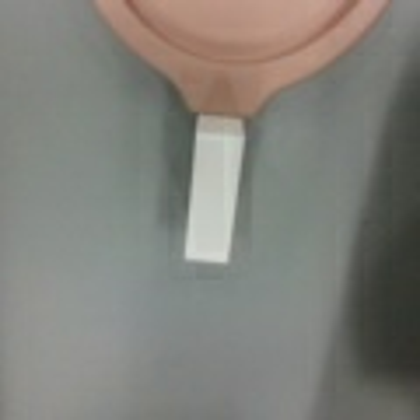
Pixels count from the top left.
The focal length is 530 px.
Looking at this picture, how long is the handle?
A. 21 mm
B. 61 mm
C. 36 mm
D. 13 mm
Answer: B
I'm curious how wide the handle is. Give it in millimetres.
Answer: 19 mm.
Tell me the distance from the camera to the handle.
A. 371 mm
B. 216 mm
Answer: B
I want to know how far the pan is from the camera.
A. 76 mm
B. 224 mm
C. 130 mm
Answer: B
